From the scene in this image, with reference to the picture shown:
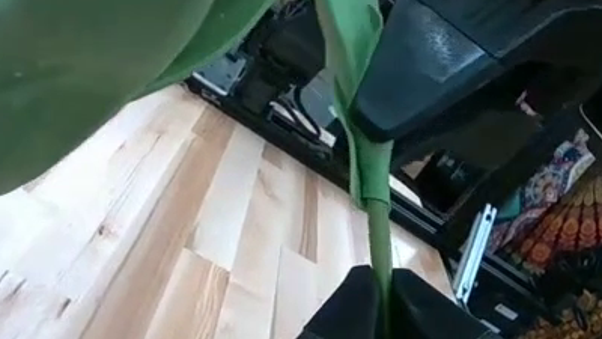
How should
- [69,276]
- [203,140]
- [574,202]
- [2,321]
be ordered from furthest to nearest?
[574,202], [203,140], [69,276], [2,321]

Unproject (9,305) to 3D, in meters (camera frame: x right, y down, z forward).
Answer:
(-0.160, 0.075, 0.274)

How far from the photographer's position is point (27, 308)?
0.915 feet

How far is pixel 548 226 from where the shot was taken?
254.4 cm

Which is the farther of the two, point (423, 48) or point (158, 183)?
point (158, 183)

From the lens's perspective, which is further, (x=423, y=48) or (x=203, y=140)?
(x=203, y=140)

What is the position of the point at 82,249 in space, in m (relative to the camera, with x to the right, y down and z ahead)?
(-0.147, 0.054, 0.337)

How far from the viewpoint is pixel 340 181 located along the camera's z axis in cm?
70.3

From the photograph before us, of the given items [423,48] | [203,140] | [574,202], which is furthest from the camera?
[574,202]

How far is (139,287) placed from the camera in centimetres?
33.8

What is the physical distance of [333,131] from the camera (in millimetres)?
751

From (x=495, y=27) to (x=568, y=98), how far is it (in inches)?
2.14

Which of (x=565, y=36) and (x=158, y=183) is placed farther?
(x=158, y=183)

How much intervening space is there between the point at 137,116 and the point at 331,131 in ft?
1.03

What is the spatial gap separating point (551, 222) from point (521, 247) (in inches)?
8.59

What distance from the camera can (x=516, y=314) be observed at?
0.79m

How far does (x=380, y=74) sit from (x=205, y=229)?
346 millimetres

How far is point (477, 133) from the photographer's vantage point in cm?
15.6

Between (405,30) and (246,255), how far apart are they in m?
0.35

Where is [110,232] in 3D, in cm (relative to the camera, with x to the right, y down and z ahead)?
(-13.8, 4.7, 36.4)

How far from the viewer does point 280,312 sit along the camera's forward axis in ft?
1.33

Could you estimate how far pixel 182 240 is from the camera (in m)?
0.41

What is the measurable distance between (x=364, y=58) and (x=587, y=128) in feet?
0.36
